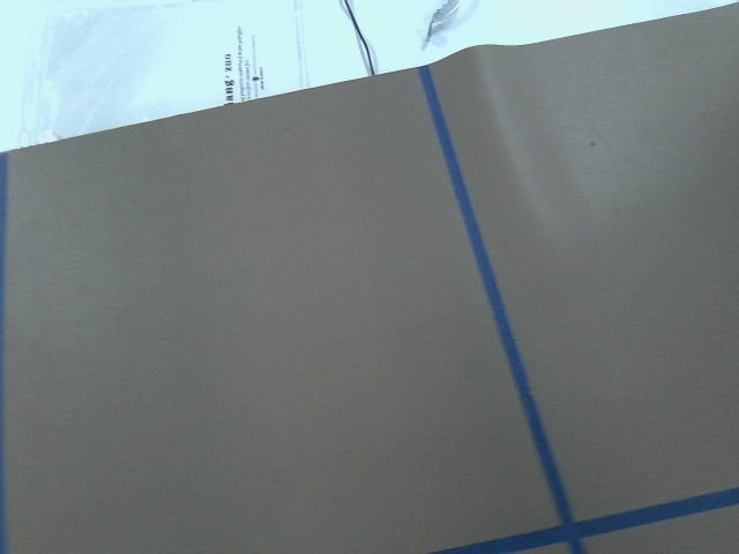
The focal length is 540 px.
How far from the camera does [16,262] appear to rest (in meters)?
0.438

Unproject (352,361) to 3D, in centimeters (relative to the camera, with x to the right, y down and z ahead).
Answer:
(-1.3, 6.1, 39.8)

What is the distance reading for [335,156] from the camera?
458 millimetres

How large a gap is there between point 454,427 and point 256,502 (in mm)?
146

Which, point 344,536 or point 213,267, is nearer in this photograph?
point 344,536

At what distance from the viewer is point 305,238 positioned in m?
0.433

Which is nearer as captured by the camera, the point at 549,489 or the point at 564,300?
the point at 549,489

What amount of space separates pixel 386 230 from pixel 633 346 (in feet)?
0.670

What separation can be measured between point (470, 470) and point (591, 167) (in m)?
0.262

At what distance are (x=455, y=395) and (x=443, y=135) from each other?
0.219m

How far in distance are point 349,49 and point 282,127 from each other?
5.40 inches

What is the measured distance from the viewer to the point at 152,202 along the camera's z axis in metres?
0.450

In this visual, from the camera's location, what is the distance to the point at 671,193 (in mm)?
432

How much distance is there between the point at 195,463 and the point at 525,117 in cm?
38.2

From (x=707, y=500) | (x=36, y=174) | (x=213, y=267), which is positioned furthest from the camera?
(x=36, y=174)

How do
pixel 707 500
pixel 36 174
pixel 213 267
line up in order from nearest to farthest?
1. pixel 707 500
2. pixel 213 267
3. pixel 36 174

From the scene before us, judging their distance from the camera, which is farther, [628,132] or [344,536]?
[628,132]

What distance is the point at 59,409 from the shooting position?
0.396 metres

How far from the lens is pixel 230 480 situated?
1.227 ft

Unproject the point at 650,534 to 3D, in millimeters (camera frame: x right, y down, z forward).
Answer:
(183, 166, 349)

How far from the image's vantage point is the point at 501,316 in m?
0.405

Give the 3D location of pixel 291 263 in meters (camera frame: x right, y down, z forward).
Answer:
(-0.062, -0.013, 0.427)

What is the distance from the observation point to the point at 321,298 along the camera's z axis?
1.365 ft
